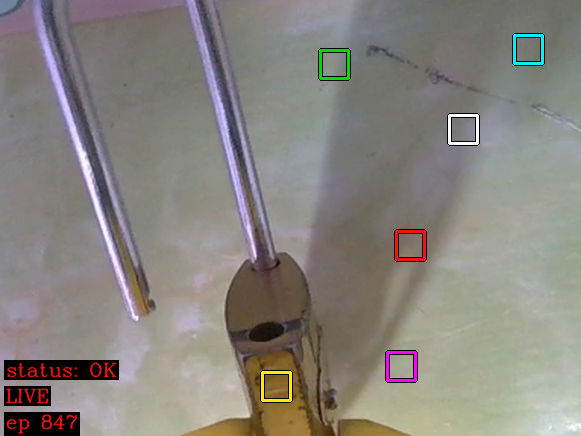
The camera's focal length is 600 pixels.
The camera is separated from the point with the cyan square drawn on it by 4.2 inches.
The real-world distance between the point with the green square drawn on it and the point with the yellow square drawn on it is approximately 2.4 inches.
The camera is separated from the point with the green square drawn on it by 4.4 inches.
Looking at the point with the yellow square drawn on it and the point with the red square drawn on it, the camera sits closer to the point with the yellow square drawn on it.
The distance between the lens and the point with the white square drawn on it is 4.2 inches.
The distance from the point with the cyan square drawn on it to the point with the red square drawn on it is 1.6 inches.
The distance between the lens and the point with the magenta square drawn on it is 4.3 inches.
